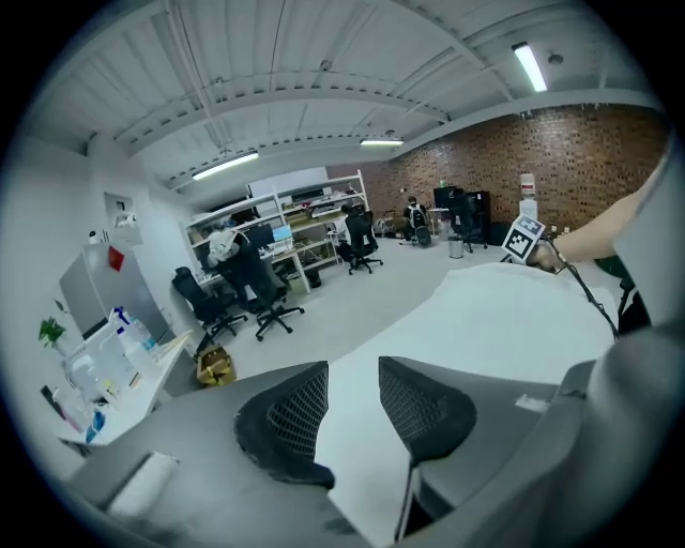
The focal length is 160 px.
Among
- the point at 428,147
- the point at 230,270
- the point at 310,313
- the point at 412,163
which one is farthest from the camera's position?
the point at 412,163

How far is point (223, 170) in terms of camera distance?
8.181 ft

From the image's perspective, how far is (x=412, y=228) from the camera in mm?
3285

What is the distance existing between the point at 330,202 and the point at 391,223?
2.39m

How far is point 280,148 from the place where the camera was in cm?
255.7

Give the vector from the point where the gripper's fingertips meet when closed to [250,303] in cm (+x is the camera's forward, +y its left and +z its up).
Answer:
(138.4, 97.9, -20.8)

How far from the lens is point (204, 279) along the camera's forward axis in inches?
86.21

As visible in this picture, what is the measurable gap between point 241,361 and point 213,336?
36.01 inches

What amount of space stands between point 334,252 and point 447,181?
3.12 m

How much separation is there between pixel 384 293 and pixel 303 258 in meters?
2.07

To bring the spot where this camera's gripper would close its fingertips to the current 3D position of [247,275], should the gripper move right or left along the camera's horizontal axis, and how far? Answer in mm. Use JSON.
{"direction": "left", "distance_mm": 967}

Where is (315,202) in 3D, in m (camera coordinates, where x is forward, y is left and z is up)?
(3.081, 0.630, 1.542)

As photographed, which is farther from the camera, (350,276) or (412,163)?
(412,163)

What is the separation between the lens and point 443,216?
334.9 centimetres

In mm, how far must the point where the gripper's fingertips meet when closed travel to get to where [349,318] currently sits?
1652

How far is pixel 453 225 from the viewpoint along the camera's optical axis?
2.52 metres

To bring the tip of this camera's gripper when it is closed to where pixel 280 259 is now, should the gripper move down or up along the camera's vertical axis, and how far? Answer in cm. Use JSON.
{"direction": "up", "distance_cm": 31.2}

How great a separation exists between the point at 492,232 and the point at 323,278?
11.217 feet

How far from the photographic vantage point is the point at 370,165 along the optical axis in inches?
192.40

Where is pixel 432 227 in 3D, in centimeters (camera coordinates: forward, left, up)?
(372.7, -222.9, 129.7)

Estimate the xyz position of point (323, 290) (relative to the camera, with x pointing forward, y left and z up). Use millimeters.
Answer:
(2503, 349, -201)

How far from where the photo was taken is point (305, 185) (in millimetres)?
2954

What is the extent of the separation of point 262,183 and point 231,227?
9.688ft

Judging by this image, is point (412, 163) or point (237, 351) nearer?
point (237, 351)

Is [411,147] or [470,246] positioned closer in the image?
[470,246]

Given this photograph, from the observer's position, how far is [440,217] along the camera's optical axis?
3.45m

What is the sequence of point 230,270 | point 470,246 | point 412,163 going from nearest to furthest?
point 230,270, point 470,246, point 412,163
